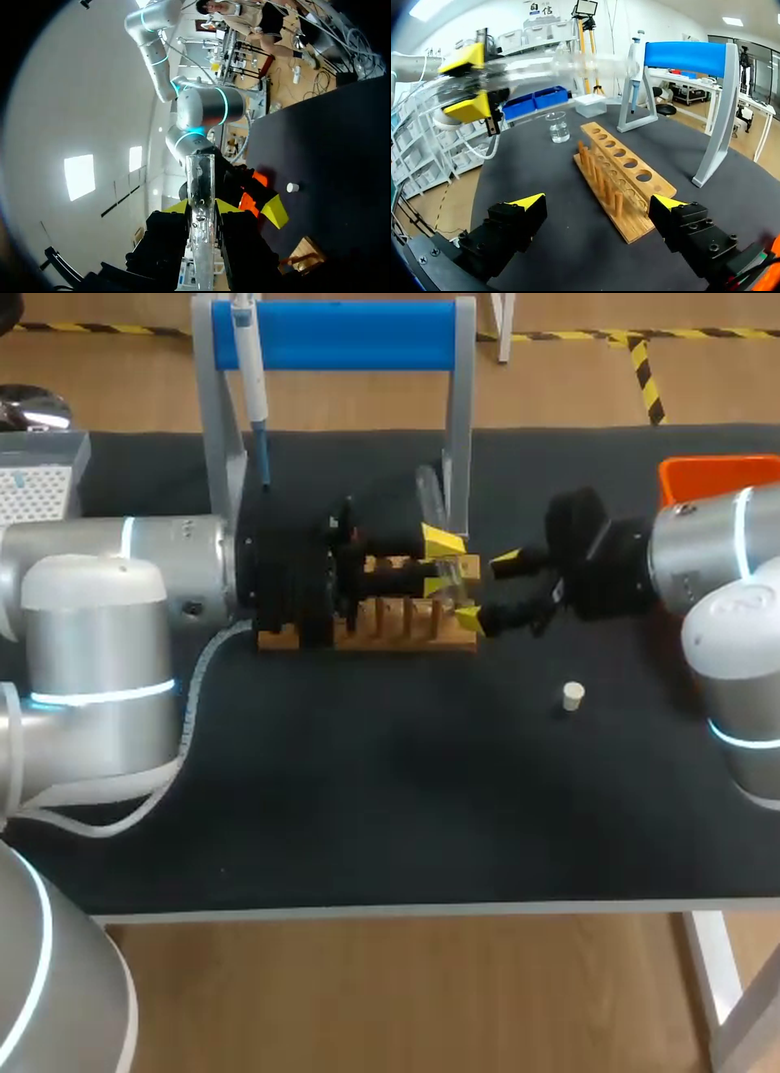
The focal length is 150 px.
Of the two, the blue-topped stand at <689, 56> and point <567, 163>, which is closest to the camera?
the blue-topped stand at <689, 56>
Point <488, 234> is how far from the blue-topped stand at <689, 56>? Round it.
36 cm
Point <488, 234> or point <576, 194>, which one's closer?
point <488, 234>
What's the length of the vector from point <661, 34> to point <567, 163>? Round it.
371 cm
